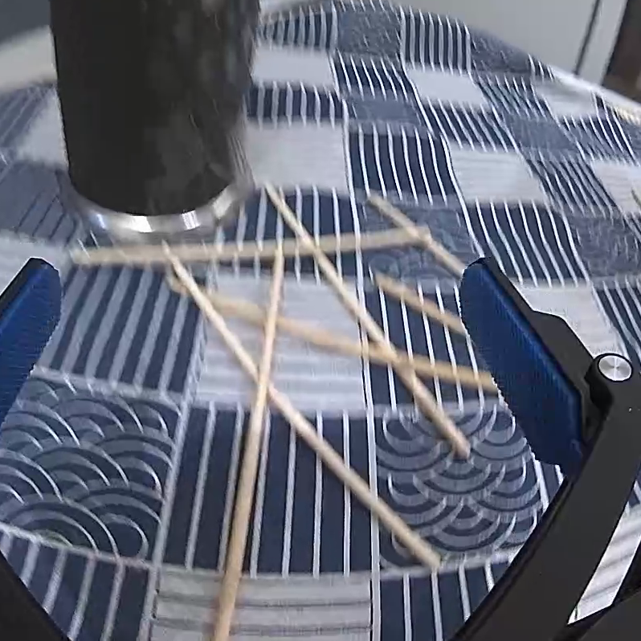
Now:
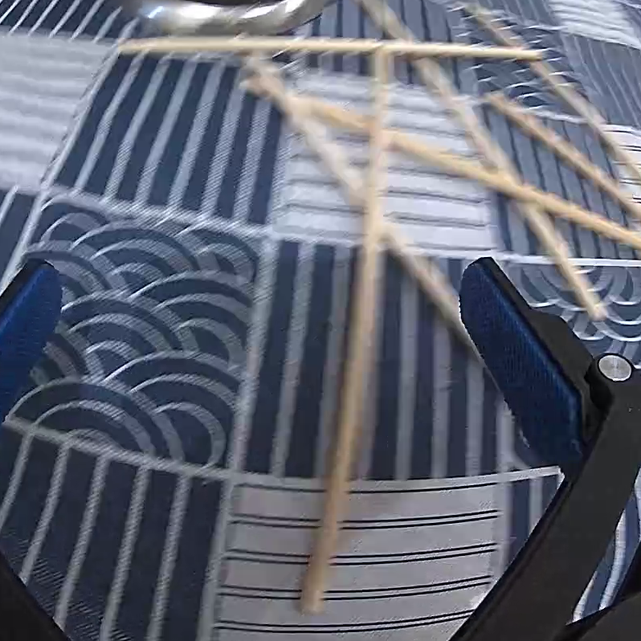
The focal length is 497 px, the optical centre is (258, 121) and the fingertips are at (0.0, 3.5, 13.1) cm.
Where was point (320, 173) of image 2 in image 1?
[225, 354]
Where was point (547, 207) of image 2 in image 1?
[420, 371]
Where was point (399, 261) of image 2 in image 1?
[286, 419]
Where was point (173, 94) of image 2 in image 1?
[113, 293]
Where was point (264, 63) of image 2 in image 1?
[184, 269]
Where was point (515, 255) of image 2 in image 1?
[392, 409]
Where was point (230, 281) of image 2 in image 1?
[157, 435]
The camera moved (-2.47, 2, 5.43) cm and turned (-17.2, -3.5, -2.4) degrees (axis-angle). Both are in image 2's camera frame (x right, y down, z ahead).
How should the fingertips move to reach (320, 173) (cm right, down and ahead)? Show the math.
Match in image 1: (225, 354)
Lens distortion: significant, but it mostly cancels in the depth
Without the rotation = (225, 354) rotated by (17.2, 3.5, 2.4) degrees = (251, 189)
Shift in x = 251 - 320 = -69 px
Pixels from centre = 251 - 258 = -7 px
Depth = (focal length · move right - pixels from centre · move ahead) / shift = (497 · (-2.47) - (-7) · 5.43) / (-69) = (-1227.59 - (-38.01)) / (-69) = -1189.58 / (-69) = 17.2 cm
Right of the camera = (x - centre x) · depth / focal length = (320 - 258) · 17.2 / 497 = 2.1 cm
Down from the camera = (y - centre y) · depth / focal length = (173 - 121) · 17.2 / 497 = 1.8 cm
Offset = (right, down, depth) - fingertips = (2.1, 1.8, 17.2) - (0.0, 3.5, 13.1) = (2.1, -1.7, 4.1) cm
Between the fingers? no
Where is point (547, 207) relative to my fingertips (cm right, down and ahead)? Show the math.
Match in image 1: (420, 371)
Lens distortion: too large to triangulate
Estimated depth ≈ 16.0 cm
Right of the camera ≈ 10.7 cm
Down from the camera ≈ 3.2 cm
Offset = (right, down, depth) - fingertips = (10.7, 3.2, 16.0) - (0.0, 3.5, 13.1) = (10.7, -0.3, 2.9) cm
Between the fingers? no
